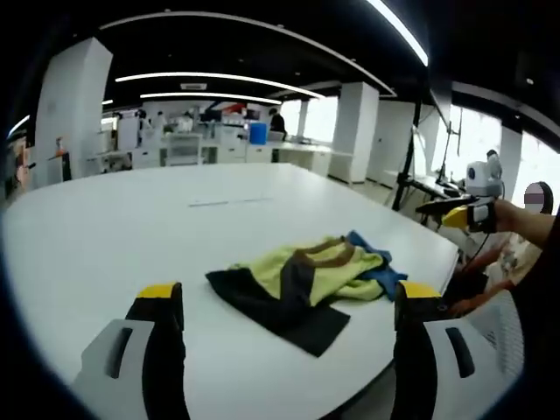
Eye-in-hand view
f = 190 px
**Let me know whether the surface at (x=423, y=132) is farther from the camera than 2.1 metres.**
Yes.

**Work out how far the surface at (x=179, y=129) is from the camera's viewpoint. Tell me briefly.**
The camera is separated from the surface at (x=179, y=129) by 4.73 metres.

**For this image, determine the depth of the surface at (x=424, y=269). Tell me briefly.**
The distance from the camera to the surface at (x=424, y=269) is 0.34 metres.

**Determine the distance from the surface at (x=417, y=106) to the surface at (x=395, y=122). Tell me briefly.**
The distance from the surface at (x=417, y=106) to the surface at (x=395, y=122) is 4.57 metres.

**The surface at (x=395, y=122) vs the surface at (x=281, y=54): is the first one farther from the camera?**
Yes.

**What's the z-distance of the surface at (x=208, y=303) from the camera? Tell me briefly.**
The z-distance from the camera to the surface at (x=208, y=303) is 0.22 metres.

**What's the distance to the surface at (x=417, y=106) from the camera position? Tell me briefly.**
From the lens, the surface at (x=417, y=106) is about 0.68 metres away.

